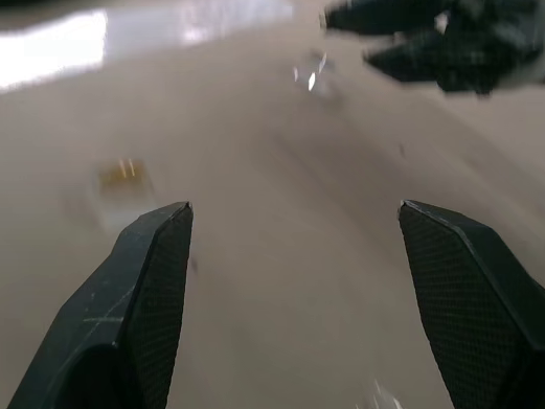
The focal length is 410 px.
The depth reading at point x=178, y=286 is 8.6 cm.
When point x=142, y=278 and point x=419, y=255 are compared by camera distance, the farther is point x=419, y=255.
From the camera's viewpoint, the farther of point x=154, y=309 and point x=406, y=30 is point x=406, y=30.
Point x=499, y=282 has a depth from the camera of 6.7 cm.
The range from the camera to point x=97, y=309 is 6.2 cm.
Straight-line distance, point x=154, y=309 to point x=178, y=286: 1.5 cm.
